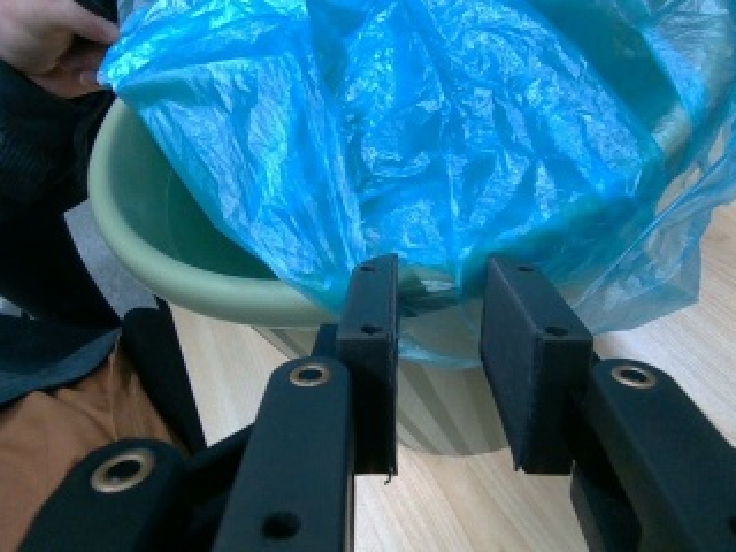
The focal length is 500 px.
The depth of the spot at pixel column 198, row 465 is 64 mm.
Taking depth into account, the spot at pixel column 378, row 348 and the spot at pixel column 341, row 339 are 6 mm apart.
Relative to the camera, the spot at pixel column 242, row 359 sits at a depth of 364 mm.
From where the picture was taken, the spot at pixel column 387, row 37 is about 157 mm away.
The distance from the camera to the spot at pixel column 711, row 235 is 308 mm.
The z-distance from the camera to the spot at pixel column 484, row 267 is 110 mm.
The depth at the spot at pixel column 378, row 348 is 73 mm.
